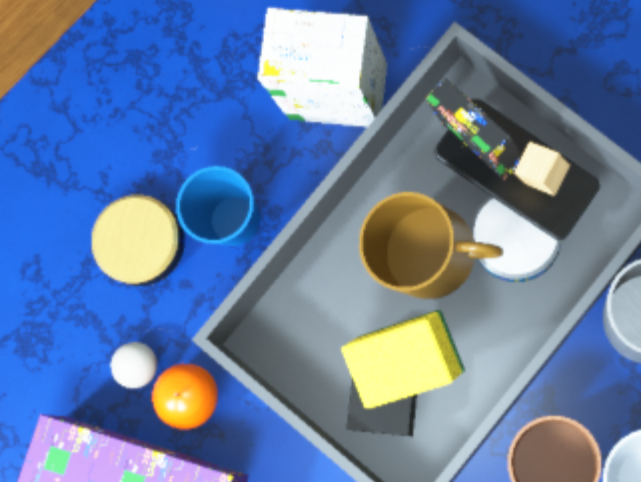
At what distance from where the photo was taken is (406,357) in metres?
1.29

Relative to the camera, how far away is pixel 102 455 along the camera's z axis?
1.36m

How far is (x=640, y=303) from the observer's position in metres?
1.37

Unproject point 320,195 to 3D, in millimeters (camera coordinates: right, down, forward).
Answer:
(0, -42, 1361)

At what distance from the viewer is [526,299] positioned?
1389mm

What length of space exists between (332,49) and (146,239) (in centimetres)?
27.5

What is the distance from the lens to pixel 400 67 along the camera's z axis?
144.4cm

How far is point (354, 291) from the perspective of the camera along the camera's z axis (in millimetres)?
1416

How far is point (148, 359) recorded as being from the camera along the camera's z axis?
140.6 cm

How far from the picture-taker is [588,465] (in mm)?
1358

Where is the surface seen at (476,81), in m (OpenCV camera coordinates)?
(0.151, -0.155, 1.427)

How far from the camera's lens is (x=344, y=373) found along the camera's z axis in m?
1.41

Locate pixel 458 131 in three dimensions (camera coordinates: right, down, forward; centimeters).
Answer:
(12.4, -9.9, 132.9)
